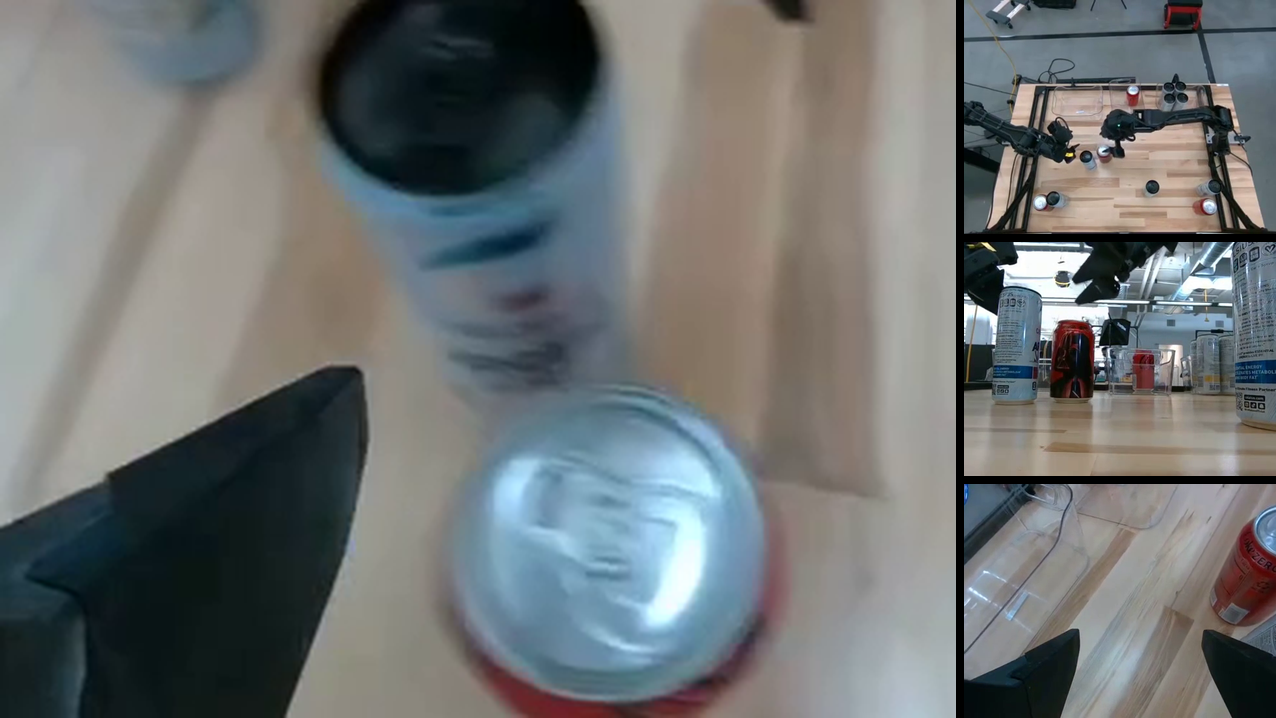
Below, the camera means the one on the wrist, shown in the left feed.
Input: How far does the TCP still need to travel forward to reach the level of the silver-grey can near [465, 162] (centimetres)?
Output: Looks like 6.5 centimetres.
Input: What offset, measured in the gripper's frame, separates the fingertips from the red can near [610, 558] (centimetres)?
Output: 1.0 centimetres to the left, 5.1 centimetres down and 3.7 centimetres forward to reach the red can near [610, 558].
Input: Which way should I jog the tool to line it up with the silver-grey can near [465, 162], left or right?
Output: From what I can see, left.
